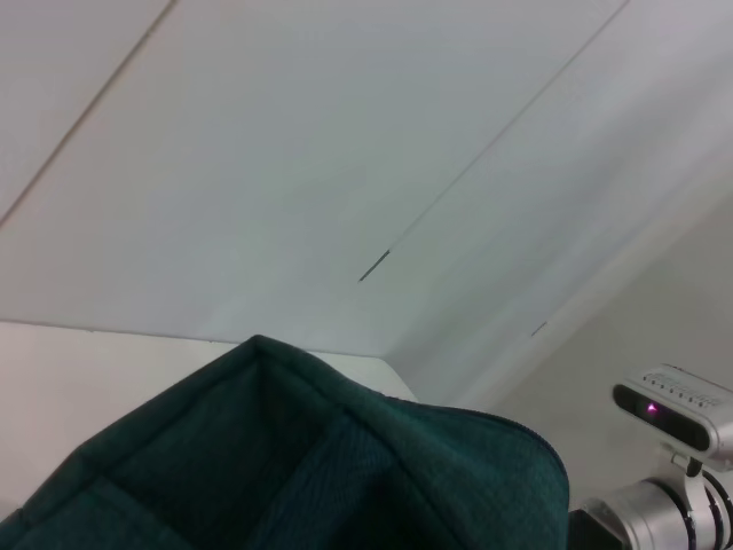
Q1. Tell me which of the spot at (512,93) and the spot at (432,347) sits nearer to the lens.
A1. the spot at (512,93)

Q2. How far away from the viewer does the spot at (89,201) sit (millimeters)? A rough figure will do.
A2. 407 mm

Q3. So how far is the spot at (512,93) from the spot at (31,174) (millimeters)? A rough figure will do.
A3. 405 mm

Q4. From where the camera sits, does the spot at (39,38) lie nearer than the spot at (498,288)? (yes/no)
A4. yes

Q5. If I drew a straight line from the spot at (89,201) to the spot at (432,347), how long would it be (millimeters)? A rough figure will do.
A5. 707 mm

